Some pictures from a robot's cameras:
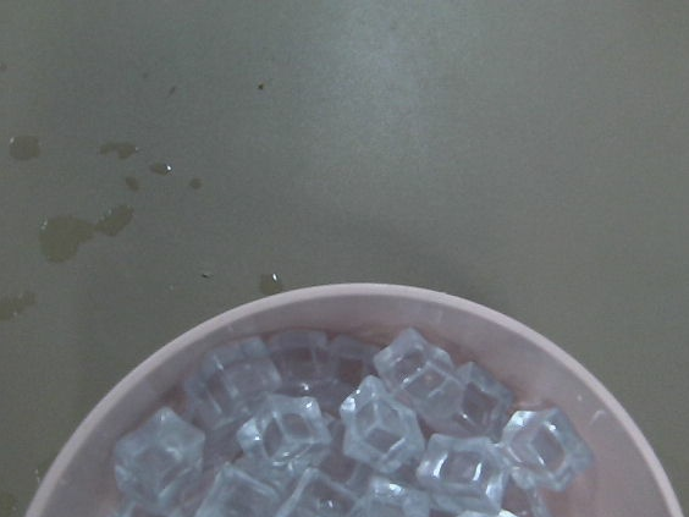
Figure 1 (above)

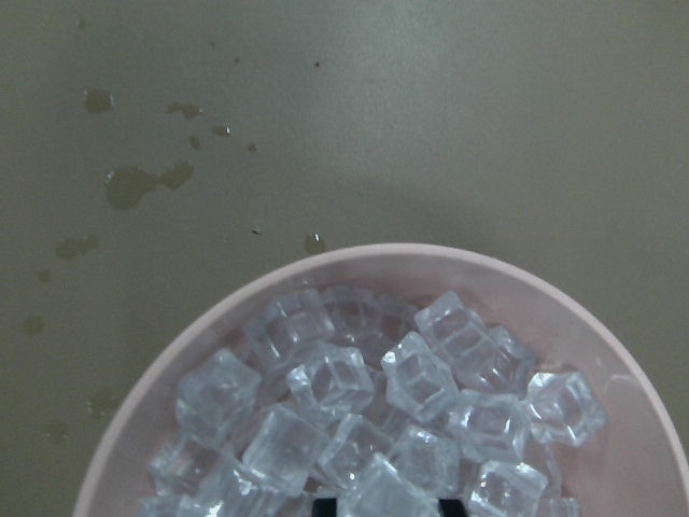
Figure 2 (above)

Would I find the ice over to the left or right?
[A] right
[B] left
A
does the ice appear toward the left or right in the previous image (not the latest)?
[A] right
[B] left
B
